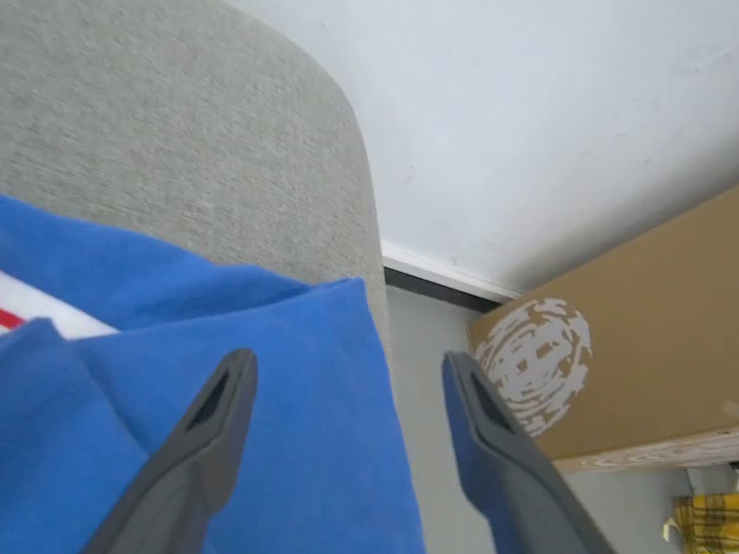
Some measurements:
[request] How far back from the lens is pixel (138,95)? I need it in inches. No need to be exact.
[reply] 9
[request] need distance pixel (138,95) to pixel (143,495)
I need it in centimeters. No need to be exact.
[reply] 21
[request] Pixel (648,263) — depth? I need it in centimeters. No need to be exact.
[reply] 60
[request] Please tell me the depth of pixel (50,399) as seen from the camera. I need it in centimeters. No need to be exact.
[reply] 14
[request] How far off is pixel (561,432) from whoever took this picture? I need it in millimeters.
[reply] 631
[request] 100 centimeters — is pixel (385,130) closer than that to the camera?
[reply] yes
